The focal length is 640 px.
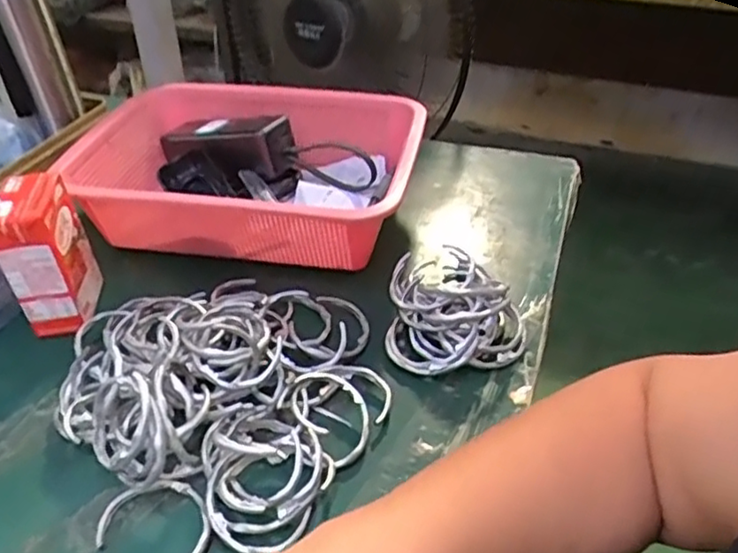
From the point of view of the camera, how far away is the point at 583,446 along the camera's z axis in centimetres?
30.2

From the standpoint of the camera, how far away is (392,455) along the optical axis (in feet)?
1.337

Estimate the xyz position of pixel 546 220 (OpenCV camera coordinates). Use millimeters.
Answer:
(166, -52, 597)

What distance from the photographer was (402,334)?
479mm

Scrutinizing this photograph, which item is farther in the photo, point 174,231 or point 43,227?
point 174,231

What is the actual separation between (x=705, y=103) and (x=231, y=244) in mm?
1753

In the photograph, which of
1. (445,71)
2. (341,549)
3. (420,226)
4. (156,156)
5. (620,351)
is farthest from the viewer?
(620,351)

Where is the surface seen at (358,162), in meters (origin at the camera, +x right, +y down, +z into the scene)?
(-0.010, -0.107, 0.604)

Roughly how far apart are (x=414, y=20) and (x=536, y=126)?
4.500ft

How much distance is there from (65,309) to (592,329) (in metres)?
1.332

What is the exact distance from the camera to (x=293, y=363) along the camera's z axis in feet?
1.479

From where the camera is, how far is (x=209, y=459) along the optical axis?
39.6cm

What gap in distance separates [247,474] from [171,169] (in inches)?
13.20

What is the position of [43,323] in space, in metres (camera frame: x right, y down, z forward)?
(-0.246, 0.036, 0.490)

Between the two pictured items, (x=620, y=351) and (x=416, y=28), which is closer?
(x=416, y=28)

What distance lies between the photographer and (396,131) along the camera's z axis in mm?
601

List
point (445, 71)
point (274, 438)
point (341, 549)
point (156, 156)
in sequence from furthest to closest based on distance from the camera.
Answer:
point (445, 71)
point (156, 156)
point (274, 438)
point (341, 549)

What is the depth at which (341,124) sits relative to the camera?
63.5 cm

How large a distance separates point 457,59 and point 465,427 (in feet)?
1.487

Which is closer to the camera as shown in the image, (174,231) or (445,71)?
(174,231)

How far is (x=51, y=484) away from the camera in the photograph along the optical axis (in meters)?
0.398

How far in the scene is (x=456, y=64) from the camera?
2.354ft

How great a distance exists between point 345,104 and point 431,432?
0.338 meters
